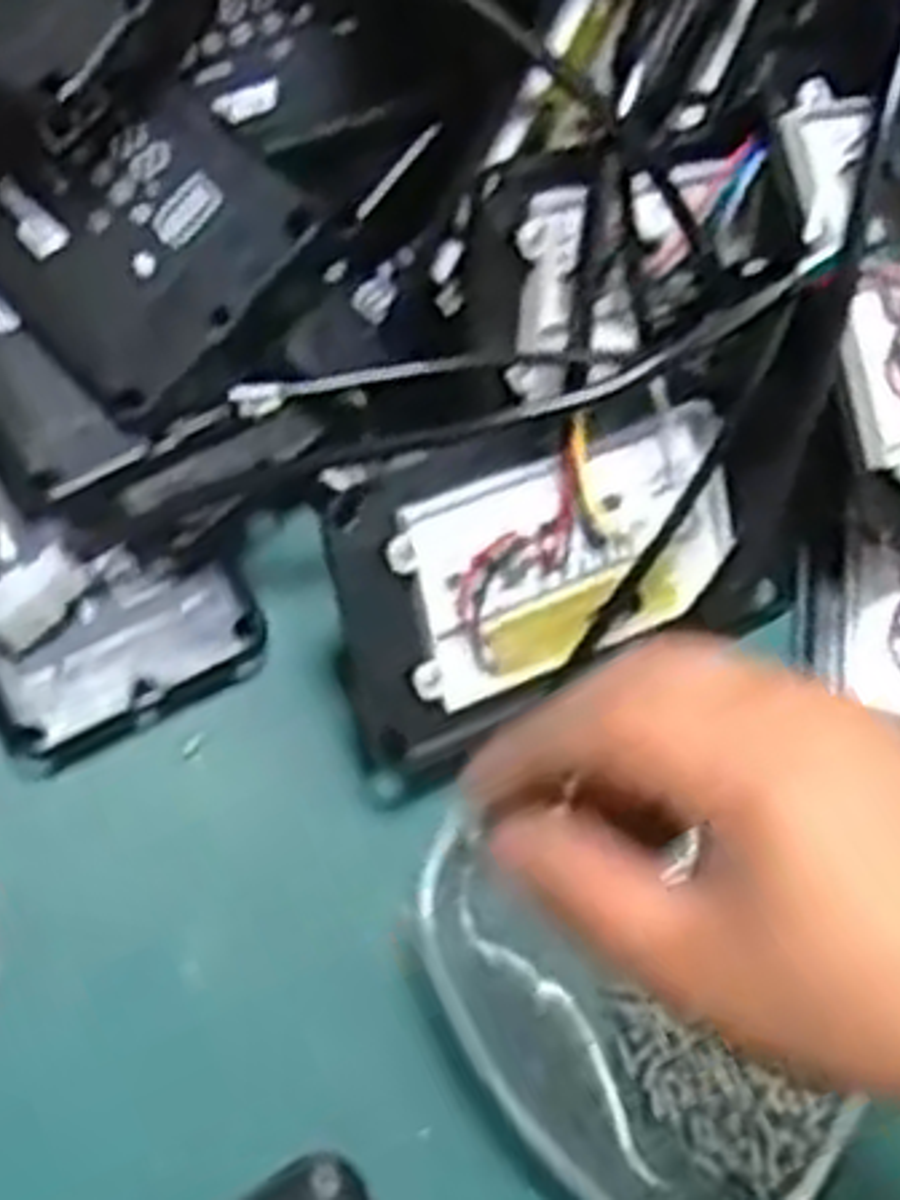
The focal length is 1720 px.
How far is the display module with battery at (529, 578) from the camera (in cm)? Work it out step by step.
Edge pixels: (338, 663), (728, 470)
Physical span ≈ 13.0 cm
Span in pixels = √((728 − 338)² + (663 − 470)²) = 435 px
Distance = focal length × physical span ÷ span in pixels = 1720 × 13.0 ÷ 435 = 51.4 cm
